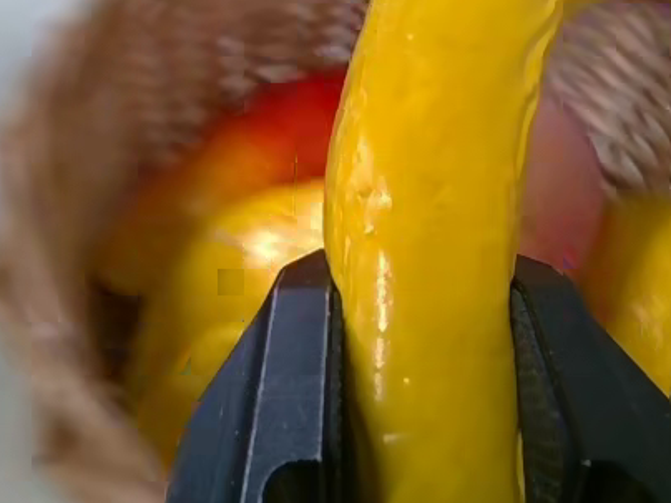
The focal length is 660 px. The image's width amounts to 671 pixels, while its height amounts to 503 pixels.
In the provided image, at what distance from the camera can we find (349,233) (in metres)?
0.077

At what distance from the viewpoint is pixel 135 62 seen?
0.167 meters

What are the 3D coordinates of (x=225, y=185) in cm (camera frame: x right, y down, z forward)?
(-2.9, -1.8, 17.5)

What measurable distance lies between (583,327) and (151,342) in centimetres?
10.5

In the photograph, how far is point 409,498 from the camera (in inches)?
2.65

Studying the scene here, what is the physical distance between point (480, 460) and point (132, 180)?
13.2cm

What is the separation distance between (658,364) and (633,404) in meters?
0.104

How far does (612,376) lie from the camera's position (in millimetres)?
64

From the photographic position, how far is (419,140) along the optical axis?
78 millimetres

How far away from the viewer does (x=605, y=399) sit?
61mm

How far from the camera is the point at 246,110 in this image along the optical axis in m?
0.200

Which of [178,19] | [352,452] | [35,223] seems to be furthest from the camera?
[178,19]

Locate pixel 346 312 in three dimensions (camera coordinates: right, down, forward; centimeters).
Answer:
(0.1, 0.7, 7.5)

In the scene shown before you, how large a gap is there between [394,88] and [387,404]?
0.126 ft

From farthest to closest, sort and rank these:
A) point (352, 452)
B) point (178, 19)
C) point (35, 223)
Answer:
point (178, 19)
point (35, 223)
point (352, 452)

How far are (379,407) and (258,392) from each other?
0.046 ft

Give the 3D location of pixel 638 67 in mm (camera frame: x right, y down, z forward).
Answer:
(92, -56, 196)

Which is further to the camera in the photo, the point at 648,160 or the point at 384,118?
the point at 648,160

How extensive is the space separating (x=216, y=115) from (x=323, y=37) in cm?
4.3

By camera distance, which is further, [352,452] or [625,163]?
[625,163]

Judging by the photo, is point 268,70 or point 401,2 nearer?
point 401,2

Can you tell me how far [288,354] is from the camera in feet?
0.218

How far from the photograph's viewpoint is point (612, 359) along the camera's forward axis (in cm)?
6.6
